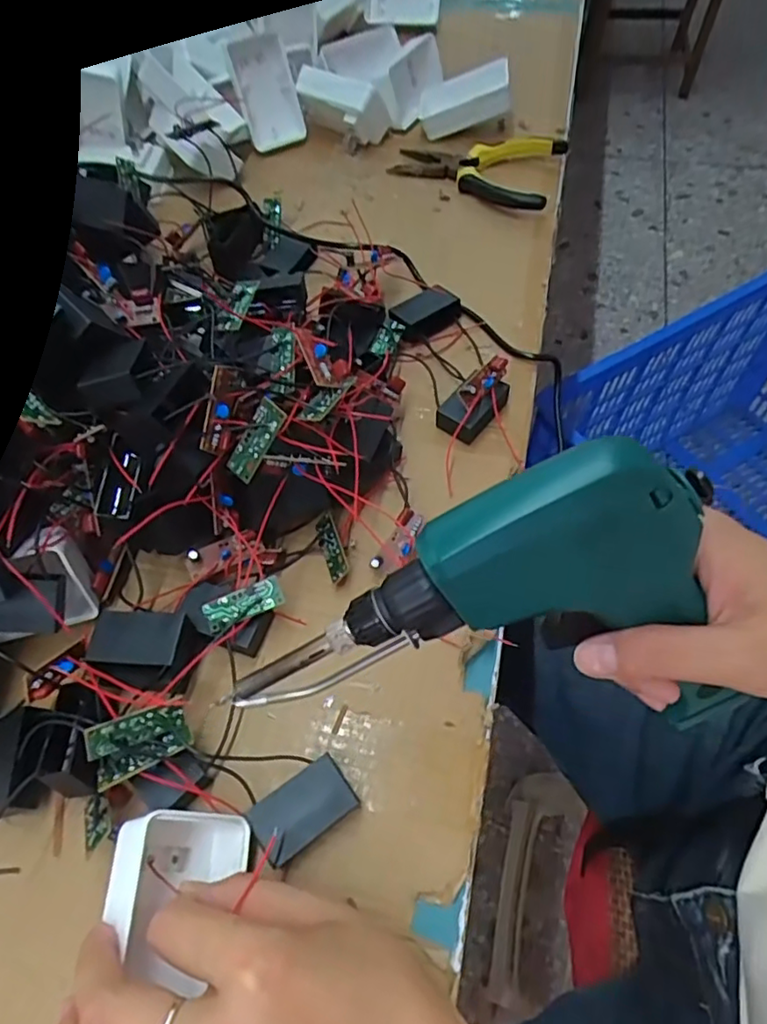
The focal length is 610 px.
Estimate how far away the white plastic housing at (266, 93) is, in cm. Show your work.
Opposite edges: (250, 36), (282, 148)
Physical size parallel to the image plane ≈ 11.3 cm
Size in the image = √((282 - 250)² + (148 - 36)²) = 116 px
Distance = focal length × physical size / size in the image = 610 × 11.3 / 116 = 59.4 cm
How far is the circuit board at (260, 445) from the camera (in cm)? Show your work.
Opposite edges: (277, 405), (236, 477)
Physical size parallel to the image plane ≈ 4.3 cm
Size in the image = √((277 - 236)² + (477 - 405)²) = 83 px
Distance = focal length × physical size / size in the image = 610 × 4.3 / 83 = 31.6 cm
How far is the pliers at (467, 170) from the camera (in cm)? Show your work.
Opposite edges: (399, 152), (566, 152)
Physical size parallel to the image plane ≈ 15.5 cm
Size in the image = 566 - 399 = 167 px
Distance = focal length × physical size / size in the image = 610 × 15.5 / 167 = 56.6 cm
